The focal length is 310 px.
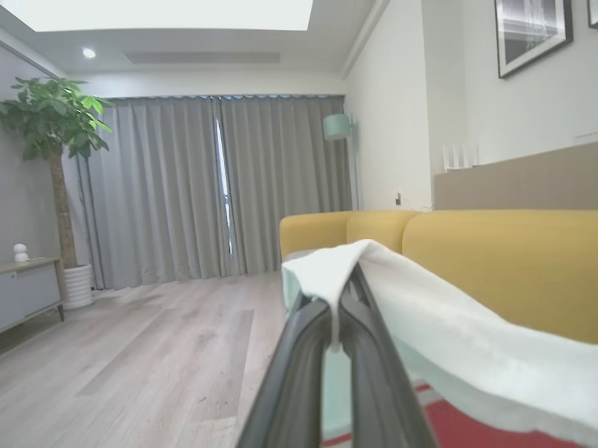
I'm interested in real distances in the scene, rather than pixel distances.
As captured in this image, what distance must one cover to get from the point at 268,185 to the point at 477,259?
285.8 centimetres

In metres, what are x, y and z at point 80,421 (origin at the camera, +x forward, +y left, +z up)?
(1.159, 0.821, -0.745)

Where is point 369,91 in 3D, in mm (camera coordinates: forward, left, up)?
(2804, -656, 1227)

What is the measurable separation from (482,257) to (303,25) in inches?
102.80

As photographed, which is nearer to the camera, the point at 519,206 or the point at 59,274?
the point at 519,206

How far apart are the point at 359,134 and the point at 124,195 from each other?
2599mm

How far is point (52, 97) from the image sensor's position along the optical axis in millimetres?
2524

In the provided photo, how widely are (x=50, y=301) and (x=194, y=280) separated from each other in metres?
1.356

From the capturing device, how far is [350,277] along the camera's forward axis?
8.8cm

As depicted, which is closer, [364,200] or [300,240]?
[300,240]

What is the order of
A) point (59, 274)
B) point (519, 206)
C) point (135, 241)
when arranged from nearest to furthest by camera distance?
point (519, 206)
point (59, 274)
point (135, 241)

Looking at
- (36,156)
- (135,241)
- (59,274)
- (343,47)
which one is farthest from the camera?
(135,241)

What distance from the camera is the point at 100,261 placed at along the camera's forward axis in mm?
3447

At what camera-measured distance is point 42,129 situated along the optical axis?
248.9cm

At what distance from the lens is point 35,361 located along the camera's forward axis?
1744mm

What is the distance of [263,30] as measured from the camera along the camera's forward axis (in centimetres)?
281.1

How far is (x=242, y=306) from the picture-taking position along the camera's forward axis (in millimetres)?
2391

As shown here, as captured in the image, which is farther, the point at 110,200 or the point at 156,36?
the point at 110,200

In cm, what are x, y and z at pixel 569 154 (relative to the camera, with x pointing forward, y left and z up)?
(92.1, -90.9, 23.8)

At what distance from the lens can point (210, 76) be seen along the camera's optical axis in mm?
3476

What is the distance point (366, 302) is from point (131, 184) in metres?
3.872

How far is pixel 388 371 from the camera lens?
5.8 centimetres

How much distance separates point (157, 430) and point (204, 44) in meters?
3.129
